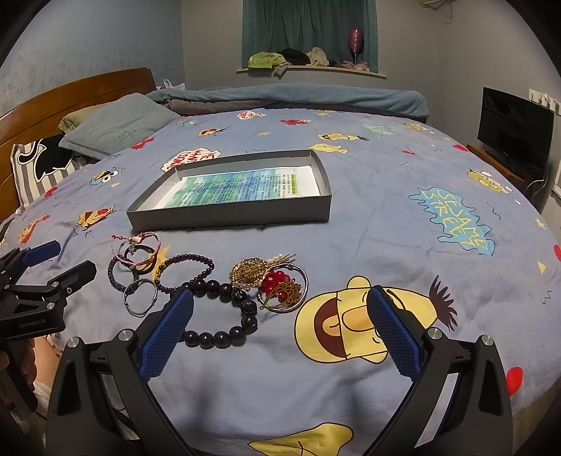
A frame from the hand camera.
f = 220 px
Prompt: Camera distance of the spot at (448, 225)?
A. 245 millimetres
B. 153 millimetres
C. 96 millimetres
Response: A

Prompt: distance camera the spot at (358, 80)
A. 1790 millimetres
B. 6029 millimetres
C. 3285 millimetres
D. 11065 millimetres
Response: A

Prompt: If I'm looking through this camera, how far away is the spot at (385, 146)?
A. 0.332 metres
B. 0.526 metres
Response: B

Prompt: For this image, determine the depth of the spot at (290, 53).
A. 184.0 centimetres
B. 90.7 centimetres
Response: A

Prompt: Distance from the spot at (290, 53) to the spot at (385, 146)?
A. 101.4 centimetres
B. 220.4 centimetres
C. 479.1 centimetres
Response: B

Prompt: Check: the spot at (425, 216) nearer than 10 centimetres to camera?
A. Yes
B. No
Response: B

